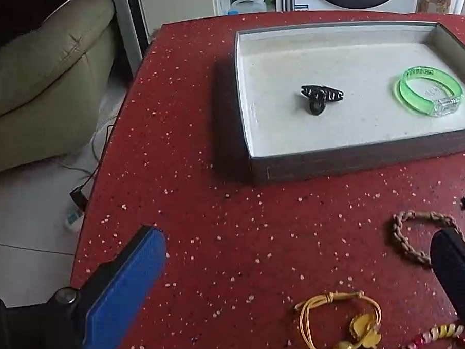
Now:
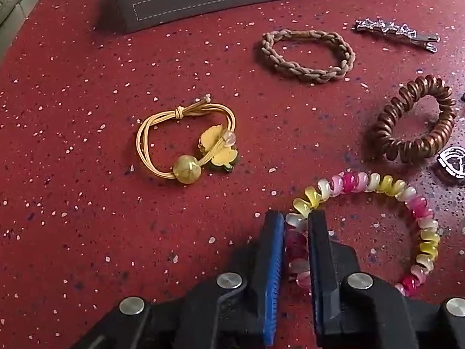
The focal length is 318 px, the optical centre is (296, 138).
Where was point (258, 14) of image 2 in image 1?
[381, 183]
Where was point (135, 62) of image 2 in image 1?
[272, 229]
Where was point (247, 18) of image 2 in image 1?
[373, 188]
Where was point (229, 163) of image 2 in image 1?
[375, 345]
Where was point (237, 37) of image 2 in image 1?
[367, 212]
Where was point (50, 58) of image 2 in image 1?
[164, 191]
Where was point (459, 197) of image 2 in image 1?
out of view
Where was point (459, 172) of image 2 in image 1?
out of view
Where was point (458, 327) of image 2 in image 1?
on the gripper
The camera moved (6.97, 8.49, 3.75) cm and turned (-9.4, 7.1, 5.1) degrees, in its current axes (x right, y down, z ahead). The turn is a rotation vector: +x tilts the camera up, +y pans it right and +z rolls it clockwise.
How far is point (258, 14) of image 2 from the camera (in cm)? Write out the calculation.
Match in image 1: (381, 183)
Lens distortion: too large to triangulate
Estimated depth ≈ 23.0 cm
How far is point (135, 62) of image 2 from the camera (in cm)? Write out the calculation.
Match in image 1: (272, 229)
Lens distortion: too large to triangulate
Estimated depth ≈ 19.7 cm
